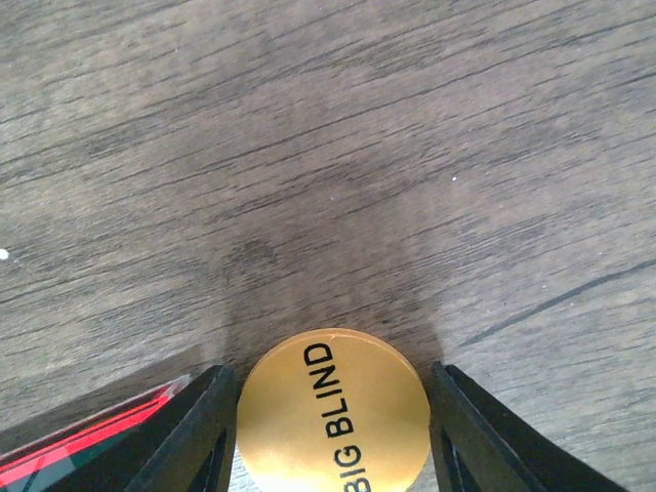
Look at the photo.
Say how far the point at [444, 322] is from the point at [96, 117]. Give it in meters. 0.095
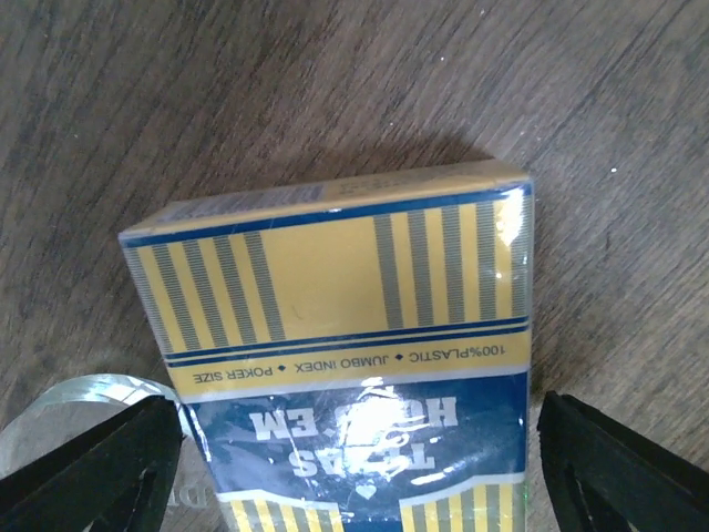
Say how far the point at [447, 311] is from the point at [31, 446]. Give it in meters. 0.108
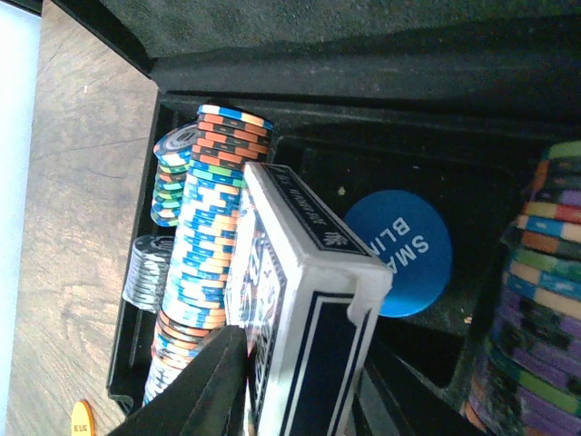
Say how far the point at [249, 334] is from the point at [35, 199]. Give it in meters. 0.533
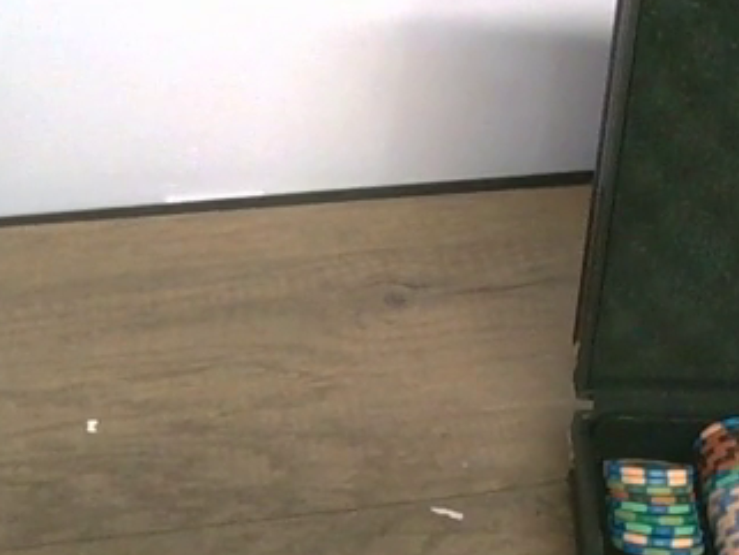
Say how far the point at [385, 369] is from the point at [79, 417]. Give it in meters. 0.157
